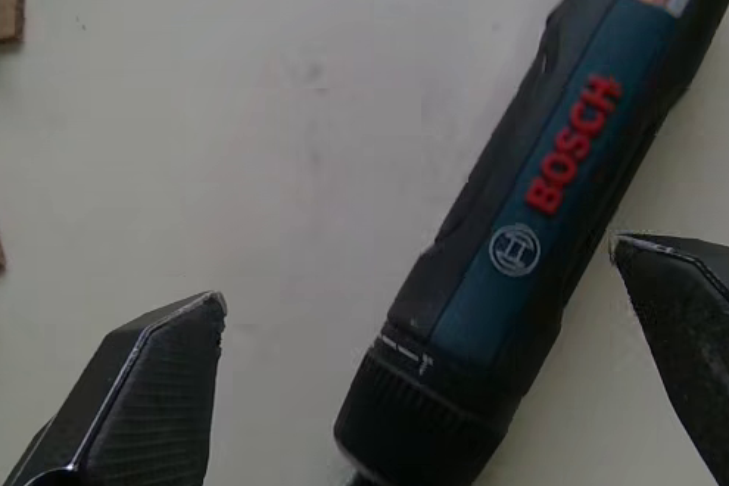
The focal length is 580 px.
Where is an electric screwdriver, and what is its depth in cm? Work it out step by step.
Location: (536, 209)
Edges: (470, 172), (600, 242)
Size in the image = sqrt((600 - 470)**2 + (242 - 172)**2) = 148 px
Physical size ~ 3.4 cm
Distance = focal length * physical size / size in the image = 580 * 3.4 / 148 = 13.3 cm
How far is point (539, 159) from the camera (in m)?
0.126
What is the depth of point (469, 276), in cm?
12.3
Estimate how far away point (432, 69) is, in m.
0.166
